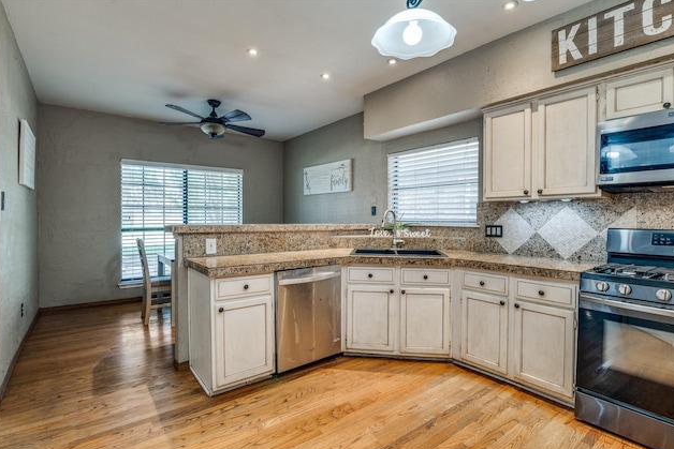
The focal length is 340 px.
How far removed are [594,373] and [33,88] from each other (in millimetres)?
5790

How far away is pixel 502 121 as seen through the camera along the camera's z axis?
2.70 metres

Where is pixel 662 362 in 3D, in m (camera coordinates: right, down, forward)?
(1.67, 0.71, 1.72)

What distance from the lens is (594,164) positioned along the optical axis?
87.4 inches

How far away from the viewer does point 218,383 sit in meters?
2.24

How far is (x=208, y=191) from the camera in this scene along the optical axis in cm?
559

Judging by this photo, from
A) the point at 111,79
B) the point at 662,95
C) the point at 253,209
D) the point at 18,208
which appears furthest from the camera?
the point at 253,209

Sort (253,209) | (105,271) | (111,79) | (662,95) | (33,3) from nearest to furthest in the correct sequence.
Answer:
(662,95)
(33,3)
(111,79)
(105,271)
(253,209)

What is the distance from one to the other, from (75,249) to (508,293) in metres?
5.15

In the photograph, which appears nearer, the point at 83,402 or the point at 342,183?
the point at 83,402

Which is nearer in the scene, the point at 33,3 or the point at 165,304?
the point at 33,3

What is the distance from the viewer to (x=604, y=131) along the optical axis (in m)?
2.14

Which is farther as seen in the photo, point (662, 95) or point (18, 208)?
point (18, 208)

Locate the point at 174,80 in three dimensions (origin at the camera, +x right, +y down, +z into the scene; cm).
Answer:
(-172, -152, 357)

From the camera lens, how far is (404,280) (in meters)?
2.79

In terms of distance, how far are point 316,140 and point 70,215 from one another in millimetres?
3592

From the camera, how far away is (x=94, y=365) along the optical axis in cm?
274

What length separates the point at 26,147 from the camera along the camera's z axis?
9.97 feet

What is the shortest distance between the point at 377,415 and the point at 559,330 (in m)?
1.27

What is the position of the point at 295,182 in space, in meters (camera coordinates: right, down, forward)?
(-0.75, -0.75, 6.06)

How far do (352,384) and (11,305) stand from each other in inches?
108

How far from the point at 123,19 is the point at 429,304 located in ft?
10.5

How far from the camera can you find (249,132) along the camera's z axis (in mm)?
4187
